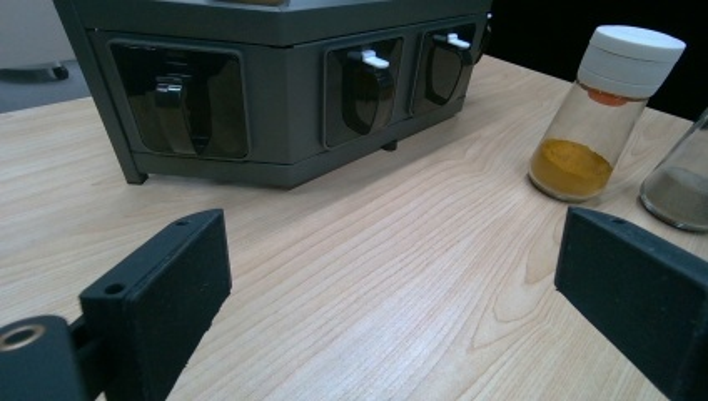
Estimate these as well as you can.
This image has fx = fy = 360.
Does pixel (116, 30) lie farther from the camera than the orange jar seen at (605, 114)?
No
Depth estimate for pixel (142, 49), please. (in centimeters) Leave out the unit.
26.4
By how much does the camera's distance to pixel (606, 19) exceed its distance to pixel (662, 301) (centimeters)? Leave out the unit.
66.7
I want to know how far pixel (381, 304) is from the camera. (in centimeters) Leave out the unit.
26.0
Could you figure out which of pixel (665, 214) and pixel (279, 104) is farther away?
pixel (665, 214)
